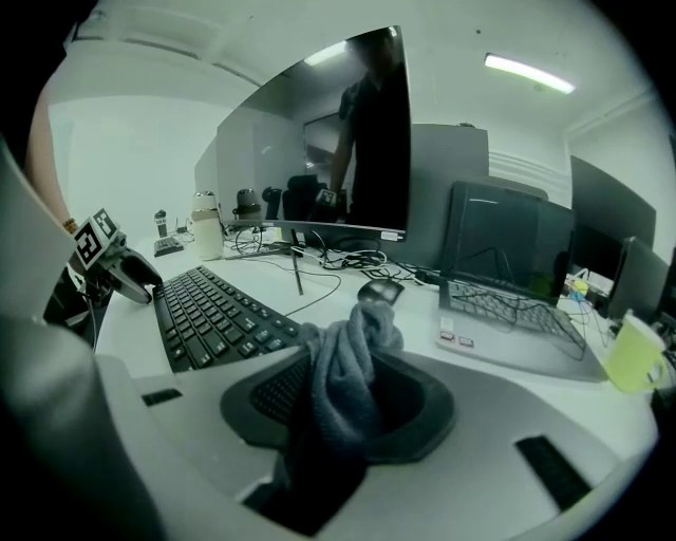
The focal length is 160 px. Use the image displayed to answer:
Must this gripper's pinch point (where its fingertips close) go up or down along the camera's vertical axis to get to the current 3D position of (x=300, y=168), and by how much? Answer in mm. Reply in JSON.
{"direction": "up", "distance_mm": 245}

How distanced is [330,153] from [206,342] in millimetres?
310

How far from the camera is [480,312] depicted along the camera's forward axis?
199 millimetres

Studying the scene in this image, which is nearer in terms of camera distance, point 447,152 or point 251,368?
point 251,368

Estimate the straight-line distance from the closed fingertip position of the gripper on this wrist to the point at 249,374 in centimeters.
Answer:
5.6

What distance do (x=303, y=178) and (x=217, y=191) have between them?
0.498 m

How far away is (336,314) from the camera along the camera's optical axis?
0.223m

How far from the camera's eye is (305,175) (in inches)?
10.49

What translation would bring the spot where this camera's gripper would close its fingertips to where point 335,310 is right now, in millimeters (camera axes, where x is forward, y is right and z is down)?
(127, 4, 7)

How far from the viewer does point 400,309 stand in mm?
235

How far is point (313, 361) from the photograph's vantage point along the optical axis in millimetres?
95

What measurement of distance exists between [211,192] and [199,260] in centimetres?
21.8

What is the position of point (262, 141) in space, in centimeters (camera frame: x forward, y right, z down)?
(28.7, -17.3, -29.7)

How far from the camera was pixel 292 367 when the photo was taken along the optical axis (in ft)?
0.254

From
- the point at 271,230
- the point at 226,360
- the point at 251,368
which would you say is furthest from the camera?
the point at 271,230

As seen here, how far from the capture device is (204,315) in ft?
0.546

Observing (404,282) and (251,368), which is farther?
(404,282)

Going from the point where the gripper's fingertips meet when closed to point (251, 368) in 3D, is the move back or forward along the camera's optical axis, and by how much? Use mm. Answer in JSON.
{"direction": "back", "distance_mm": 39}

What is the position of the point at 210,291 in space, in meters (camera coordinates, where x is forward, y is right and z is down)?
(0.214, -0.202, 0.034)

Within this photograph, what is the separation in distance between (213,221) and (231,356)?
1.491 feet

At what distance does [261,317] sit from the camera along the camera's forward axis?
0.170 meters

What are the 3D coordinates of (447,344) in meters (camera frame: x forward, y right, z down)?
(0.154, 0.128, 0.088)

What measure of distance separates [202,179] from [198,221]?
1.597 ft

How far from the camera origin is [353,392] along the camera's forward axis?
86 mm

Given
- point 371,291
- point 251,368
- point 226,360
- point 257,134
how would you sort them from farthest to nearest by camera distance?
point 257,134, point 371,291, point 226,360, point 251,368

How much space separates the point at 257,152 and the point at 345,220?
11.66 inches
